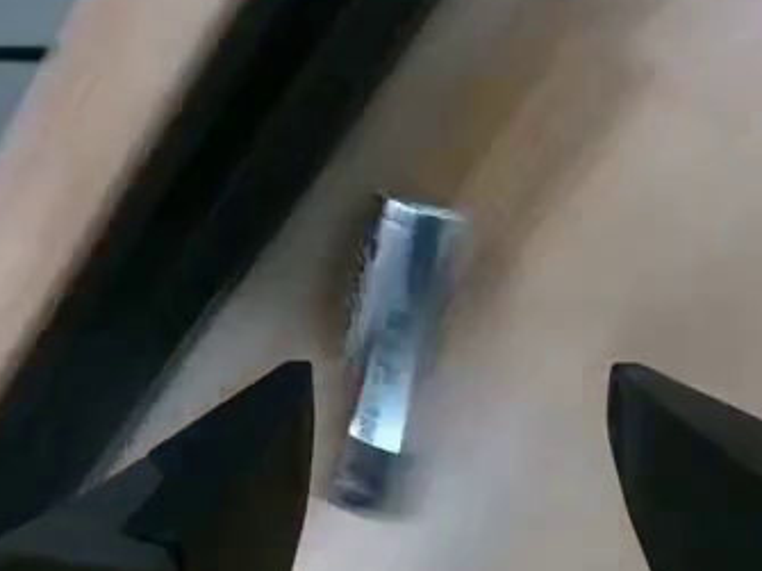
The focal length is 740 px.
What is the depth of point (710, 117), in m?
0.099
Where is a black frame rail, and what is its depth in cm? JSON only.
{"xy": [287, 108], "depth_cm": 10.0}
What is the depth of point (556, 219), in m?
0.105
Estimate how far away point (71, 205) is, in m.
0.100
